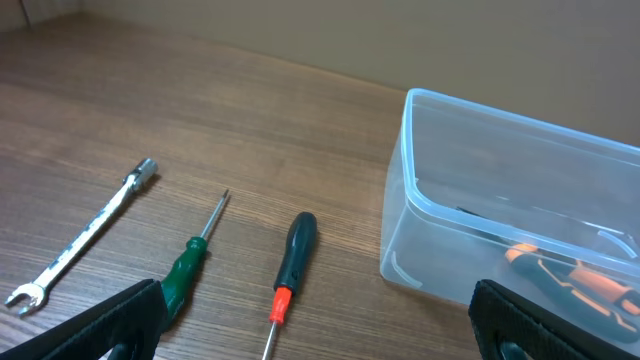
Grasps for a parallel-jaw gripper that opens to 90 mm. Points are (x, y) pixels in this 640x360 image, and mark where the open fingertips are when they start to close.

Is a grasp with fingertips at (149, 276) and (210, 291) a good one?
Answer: Yes

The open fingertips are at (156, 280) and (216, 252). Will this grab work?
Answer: No

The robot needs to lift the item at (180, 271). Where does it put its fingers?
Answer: [[158, 269], [210, 279]]

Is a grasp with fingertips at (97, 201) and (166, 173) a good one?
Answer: No

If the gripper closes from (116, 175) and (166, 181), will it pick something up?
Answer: Yes

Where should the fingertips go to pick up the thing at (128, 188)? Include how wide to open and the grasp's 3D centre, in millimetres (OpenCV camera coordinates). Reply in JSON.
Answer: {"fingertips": [[100, 179], [167, 193]], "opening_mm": 60, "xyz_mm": [-166, 5, 287]}

